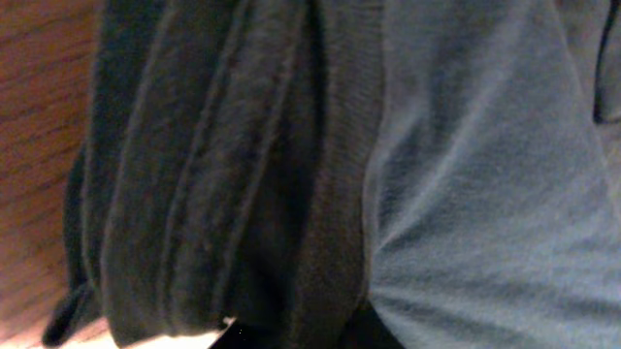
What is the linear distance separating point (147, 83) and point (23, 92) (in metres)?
0.023

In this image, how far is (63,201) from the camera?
0.230 ft

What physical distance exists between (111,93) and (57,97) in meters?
0.010

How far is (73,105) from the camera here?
6.7cm

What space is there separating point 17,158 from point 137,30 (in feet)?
0.121

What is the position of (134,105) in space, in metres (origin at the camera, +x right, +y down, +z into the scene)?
(-0.038, -0.015, 0.068)

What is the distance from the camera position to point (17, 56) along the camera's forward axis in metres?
0.061

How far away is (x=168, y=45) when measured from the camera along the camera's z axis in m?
0.067

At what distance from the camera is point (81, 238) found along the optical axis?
2.84 inches

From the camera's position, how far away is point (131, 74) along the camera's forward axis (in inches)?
2.68

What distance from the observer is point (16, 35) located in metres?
0.061

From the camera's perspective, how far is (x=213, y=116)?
70 mm

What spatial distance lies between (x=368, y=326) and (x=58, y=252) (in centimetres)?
7.2

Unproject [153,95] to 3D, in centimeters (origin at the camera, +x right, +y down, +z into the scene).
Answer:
(-3.4, -1.7, 6.8)
